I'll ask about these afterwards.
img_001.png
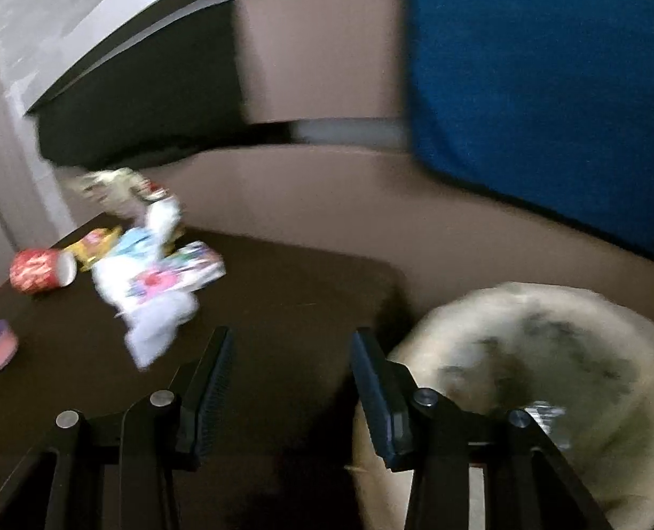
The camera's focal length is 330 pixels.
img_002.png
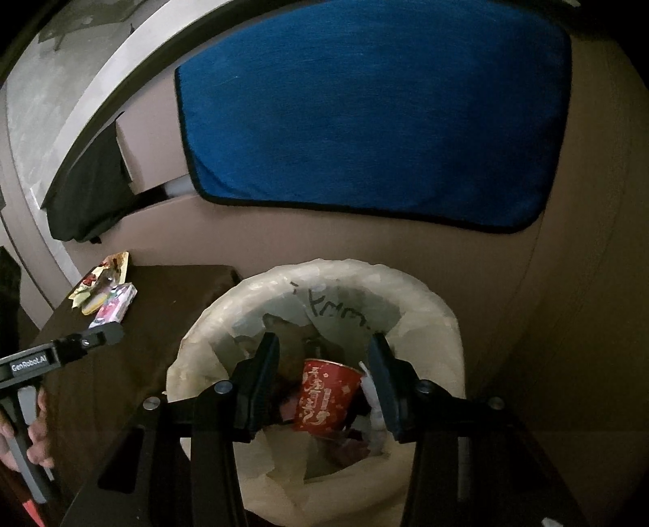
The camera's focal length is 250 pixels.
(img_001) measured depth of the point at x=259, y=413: 20 centimetres.
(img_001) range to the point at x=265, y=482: 16 centimetres.
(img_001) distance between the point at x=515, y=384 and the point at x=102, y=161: 61 centimetres.
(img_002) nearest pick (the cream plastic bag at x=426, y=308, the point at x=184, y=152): The cream plastic bag at x=426, y=308.
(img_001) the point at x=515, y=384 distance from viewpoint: 23 centimetres.
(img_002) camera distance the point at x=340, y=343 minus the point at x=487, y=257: 5 centimetres.
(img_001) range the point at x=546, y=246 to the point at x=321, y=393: 21 centimetres.
